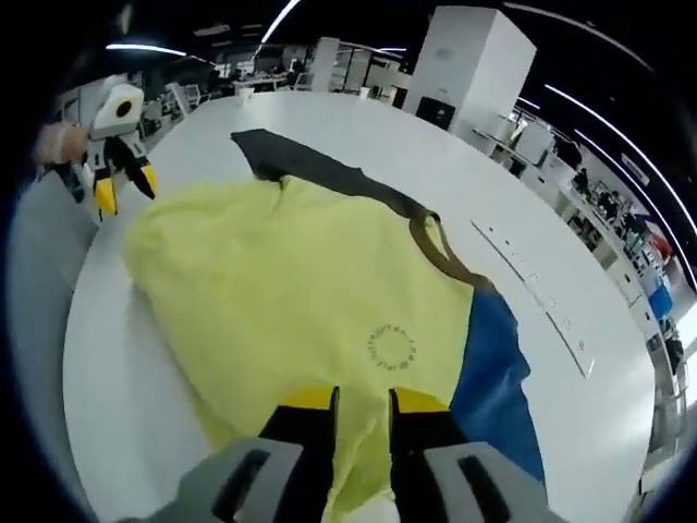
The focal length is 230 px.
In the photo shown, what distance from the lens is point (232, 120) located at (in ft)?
1.556

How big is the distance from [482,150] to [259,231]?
119.57 inches

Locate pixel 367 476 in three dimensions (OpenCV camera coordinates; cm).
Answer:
(0.4, 11.1, 9.4)

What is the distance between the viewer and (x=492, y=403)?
129 mm

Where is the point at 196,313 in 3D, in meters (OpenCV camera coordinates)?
(-0.109, 0.023, 0.125)

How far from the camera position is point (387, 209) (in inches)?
9.71

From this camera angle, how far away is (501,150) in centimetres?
220.8

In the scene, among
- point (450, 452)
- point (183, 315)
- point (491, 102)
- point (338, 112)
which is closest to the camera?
point (450, 452)

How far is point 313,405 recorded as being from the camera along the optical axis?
8.8 cm

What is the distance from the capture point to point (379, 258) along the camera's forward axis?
197 millimetres

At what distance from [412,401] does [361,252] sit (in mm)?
133

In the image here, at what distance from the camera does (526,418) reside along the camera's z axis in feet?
0.417

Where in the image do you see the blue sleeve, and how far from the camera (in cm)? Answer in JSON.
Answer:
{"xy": [496, 371], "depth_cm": 14.4}

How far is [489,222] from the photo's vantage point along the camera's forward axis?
0.314 metres

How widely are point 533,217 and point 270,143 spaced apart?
586 mm

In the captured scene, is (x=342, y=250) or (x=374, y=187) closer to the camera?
(x=342, y=250)

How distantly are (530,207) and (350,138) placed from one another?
18.78 inches

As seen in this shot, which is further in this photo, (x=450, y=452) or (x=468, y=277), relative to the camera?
(x=468, y=277)
